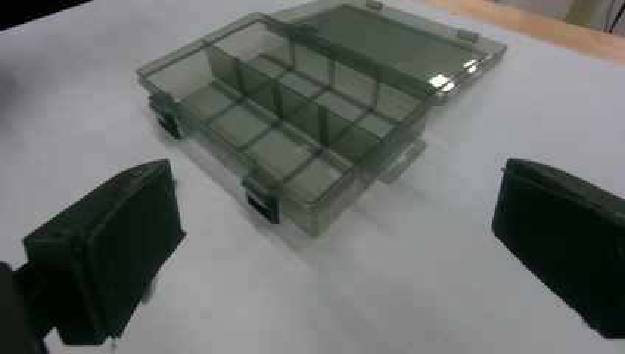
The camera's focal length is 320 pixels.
Input: What's the camera's distance to the box at (295,133)?
Output: Looking through the camera, the box at (295,133) is about 25.4 cm away.
Input: So which is further, the point at (115,87) or the point at (403,294)?
Output: In this photo, of the point at (115,87) and the point at (403,294), the more distant one is the point at (115,87).
Input: For this image, determine the depth of the point at (55,33).
Output: Looking through the camera, the point at (55,33) is about 41.1 cm away.
Input: Please report the distance between the lens and the point at (538,42).
Output: The depth of the point at (538,42) is 31.7 cm.
Input: What's the depth of the point at (428,232) in this frame?
Output: The depth of the point at (428,232) is 19.7 cm.
Input: Which is the closer of the two, the point at (180,201) or the point at (137,136)?
Output: Checking the point at (180,201) against the point at (137,136), the one with less depth is the point at (180,201).
